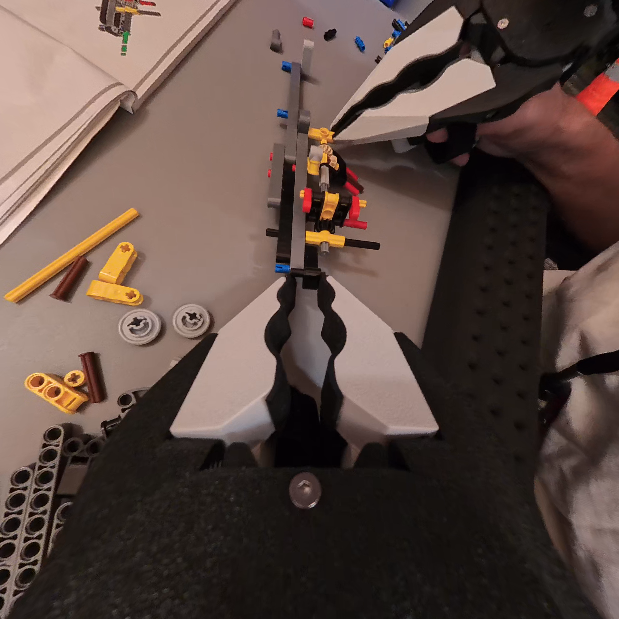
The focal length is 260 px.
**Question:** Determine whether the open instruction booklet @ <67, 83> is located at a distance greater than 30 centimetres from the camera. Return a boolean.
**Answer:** false

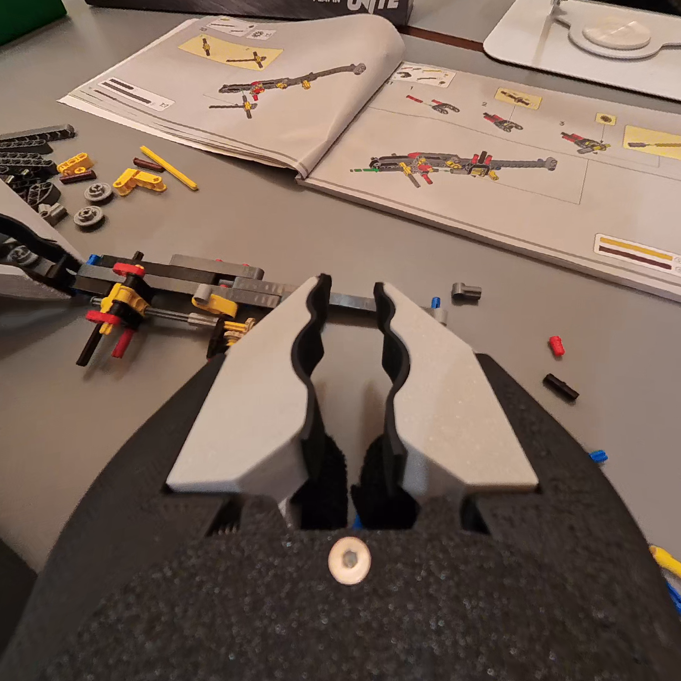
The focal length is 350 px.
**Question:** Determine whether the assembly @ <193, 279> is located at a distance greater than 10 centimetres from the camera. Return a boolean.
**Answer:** true

